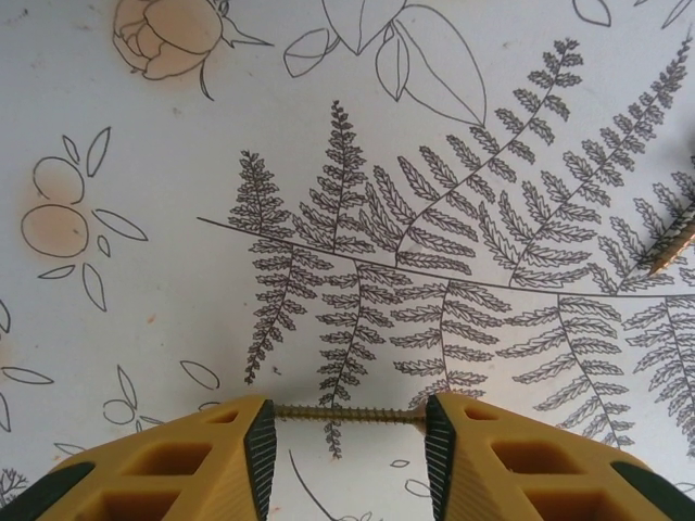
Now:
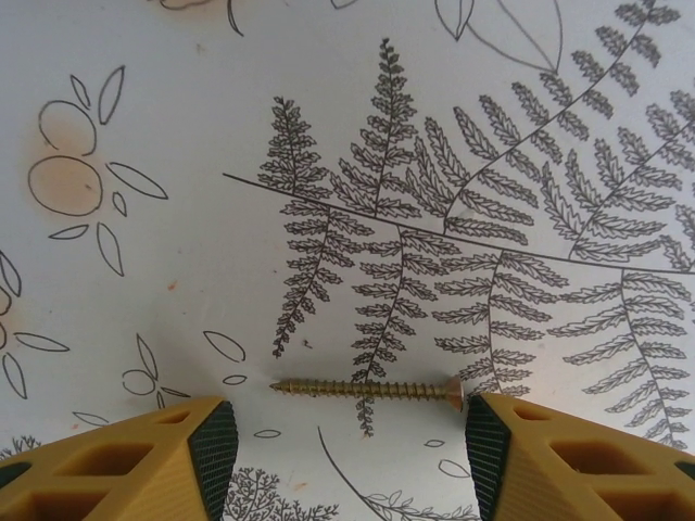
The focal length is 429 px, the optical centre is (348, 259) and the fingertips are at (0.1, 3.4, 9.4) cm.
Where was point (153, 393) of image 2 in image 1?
[132, 422]
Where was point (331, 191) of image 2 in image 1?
[294, 231]
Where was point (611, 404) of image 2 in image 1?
[561, 420]
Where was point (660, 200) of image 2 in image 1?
[584, 232]
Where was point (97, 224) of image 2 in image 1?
[82, 264]
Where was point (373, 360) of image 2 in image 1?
[337, 384]
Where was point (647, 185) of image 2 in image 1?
[571, 219]
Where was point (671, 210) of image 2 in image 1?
[594, 240]
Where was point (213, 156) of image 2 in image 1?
[188, 203]
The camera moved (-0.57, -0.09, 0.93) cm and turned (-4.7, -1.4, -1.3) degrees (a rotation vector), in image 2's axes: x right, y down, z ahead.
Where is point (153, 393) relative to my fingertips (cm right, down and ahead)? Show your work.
Same point in image 1: (132, 422)
Lens distortion: small
Without the rotation = (132, 422) rotated by (4.7, 1.4, 1.3) degrees = (147, 377)
Disparity in y = 377 - 393 = -16 px
Pixels from centre = 377 - 259 = 118 px
Depth = (focal length * move down - pixels from centre * move ahead) / disparity = (429 * (-0.09) - 118 * 0.93) / (-16) = (-38.61 - 109.74) / (-16) = -148.35 / (-16) = 9.3 cm
Right of the camera = (x - centre x) * depth / focal length = (153 - 348) * 9.3 / 429 = -4.2 cm
Down from the camera = (y - centre y) * depth / focal length = (393 - 259) * 9.3 / 429 = 2.9 cm
Offset = (right, down, depth) - fingertips = (-4.2, 2.9, 9.3) - (0.1, 3.4, 9.4) = (-4.3, -0.5, -0.1) cm
Between the fingers? maybe
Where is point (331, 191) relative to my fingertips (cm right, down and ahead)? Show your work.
Same point in image 1: (294, 231)
Lens distortion: small
Without the rotation = (294, 231) rotated by (4.7, 1.4, 1.3) degrees = (305, 194)
Disparity in x = 305 - 331 = -26 px
Pixels from centre = 305 - 348 = -43 px
Depth = (focal length * move right - pixels from centre * move ahead) / disparity = (429 * (-0.57) - (-43) * 0.93) / (-26) = (-244.53 - (-39.99)) / (-26) = -204.54 / (-26) = 7.9 cm
Right of the camera = (x - centre x) * depth / focal length = (331 - 348) * 7.9 / 429 = -0.3 cm
Down from the camera = (y - centre y) * depth / focal length = (191 - 259) * 7.9 / 429 = -1.3 cm
Offset = (right, down, depth) - fingertips = (-0.3, -1.3, 7.9) - (0.1, 3.4, 9.4) = (-0.4, -4.7, -1.5) cm
Between the fingers? no
